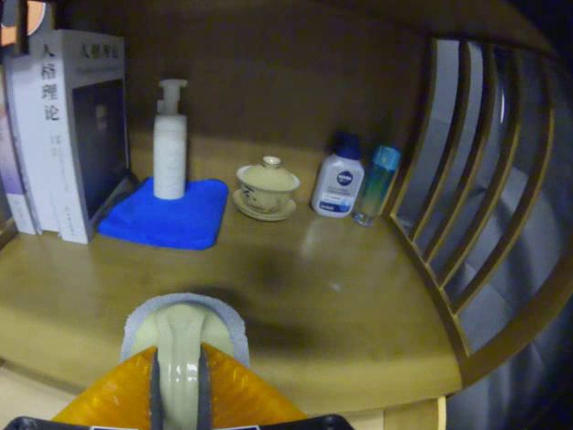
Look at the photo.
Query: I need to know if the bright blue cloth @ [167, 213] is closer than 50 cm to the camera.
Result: yes
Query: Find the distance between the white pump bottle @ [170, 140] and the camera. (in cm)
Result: 34.5 cm
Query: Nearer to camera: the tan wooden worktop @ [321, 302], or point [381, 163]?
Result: the tan wooden worktop @ [321, 302]
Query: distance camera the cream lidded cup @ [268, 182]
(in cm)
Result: 36.7 cm
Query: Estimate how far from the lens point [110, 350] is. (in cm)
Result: 17.2 cm
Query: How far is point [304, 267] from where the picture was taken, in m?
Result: 0.328 m
